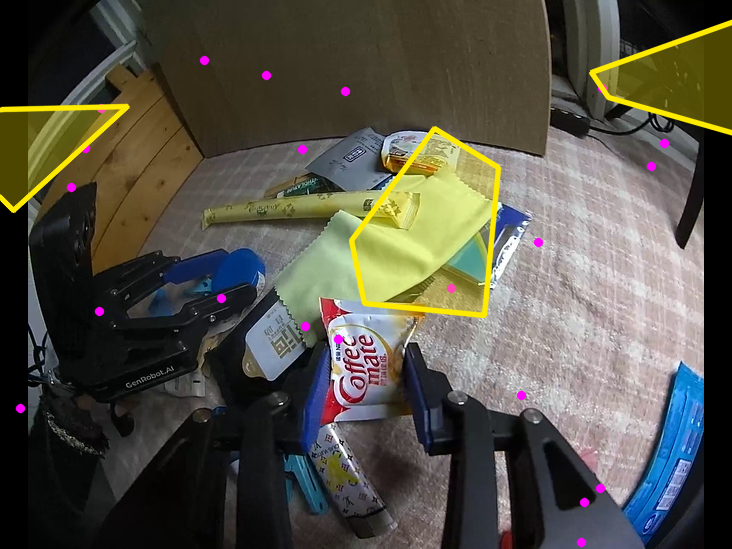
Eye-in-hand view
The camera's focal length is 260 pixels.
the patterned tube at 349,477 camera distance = 9.9 cm.
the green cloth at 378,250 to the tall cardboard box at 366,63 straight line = 16.5 cm.
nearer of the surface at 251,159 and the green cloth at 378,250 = The green cloth at 378,250.
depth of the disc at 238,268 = 17.8 cm.
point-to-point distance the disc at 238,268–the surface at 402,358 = 13.5 cm.
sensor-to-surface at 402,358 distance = 11.8 cm.
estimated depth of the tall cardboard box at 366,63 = 16.1 cm.
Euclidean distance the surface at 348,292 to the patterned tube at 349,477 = 9.7 cm.
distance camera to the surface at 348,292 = 14.0 cm.
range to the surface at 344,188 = 17.6 cm.
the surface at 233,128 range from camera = 30.1 cm.
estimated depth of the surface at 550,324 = 10.7 cm.
